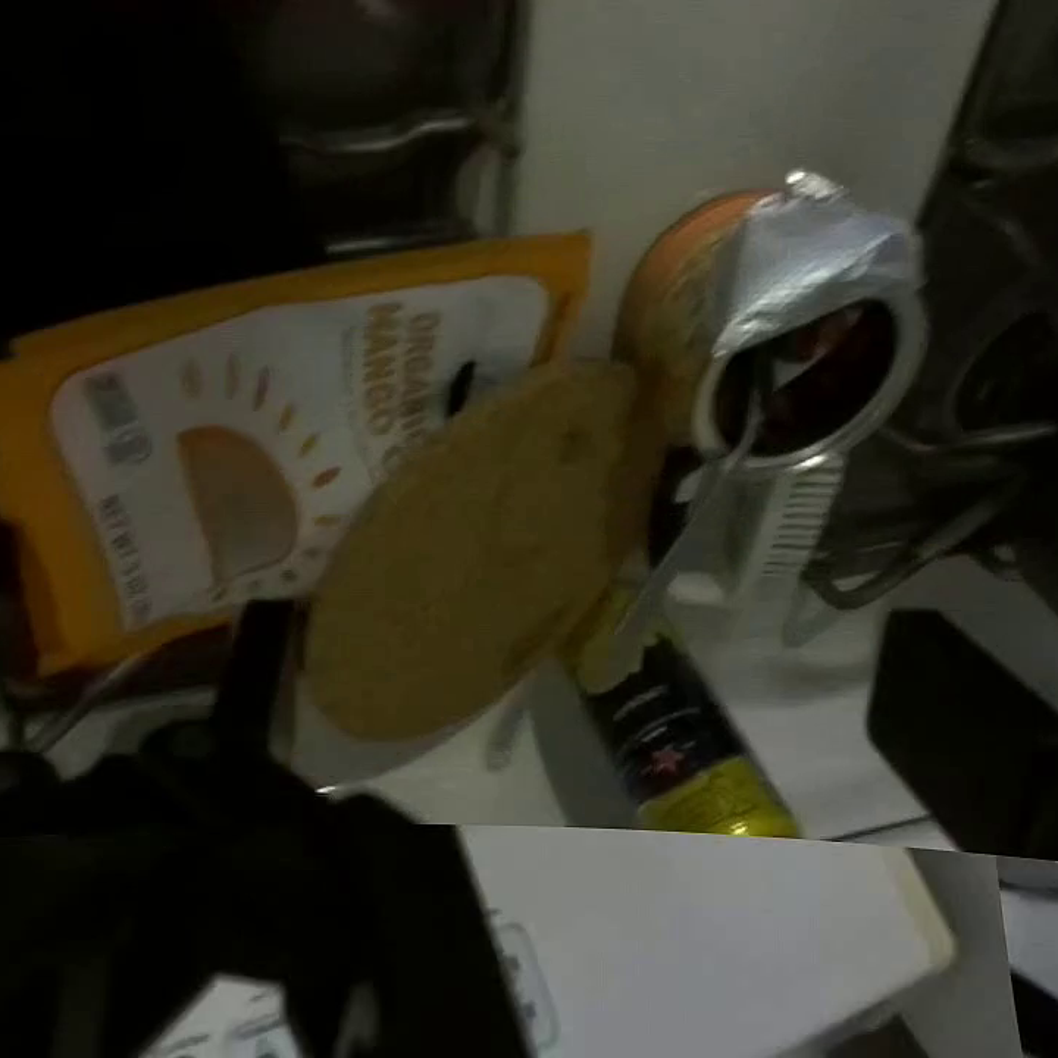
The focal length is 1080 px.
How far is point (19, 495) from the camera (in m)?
0.285
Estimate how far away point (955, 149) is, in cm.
39.6
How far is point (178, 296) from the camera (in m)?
0.292
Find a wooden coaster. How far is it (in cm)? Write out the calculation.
Pixel: (494, 534)
Edges: (328, 714), (639, 387)
Size in pixels = √((639 - 328)² + (714 - 387)²) = 451 px
Physical size ≈ 17.0 cm
Distance = focal length · physical size / size in pixels = 1080 · 17.0 / 451 = 40.7 cm
